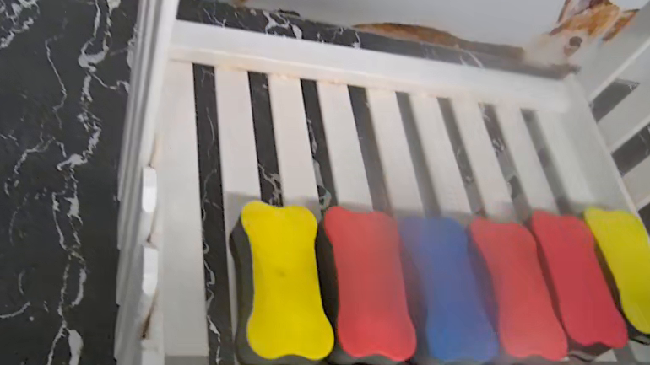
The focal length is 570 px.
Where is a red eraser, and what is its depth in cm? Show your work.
Location: (531, 333)
Edge pixels: (501, 222), (538, 359)
Span in the image = √((538 - 501)² + (359 - 222)²) = 142 px
Actual span ≈ 6.7 cm
Depth = focal length × actual span / span in the image = 570 × 6.7 / 142 = 26.9 cm
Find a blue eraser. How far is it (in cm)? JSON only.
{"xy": [452, 315], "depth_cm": 25.2}
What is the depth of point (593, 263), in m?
0.292
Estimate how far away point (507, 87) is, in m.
0.361
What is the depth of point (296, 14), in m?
0.598
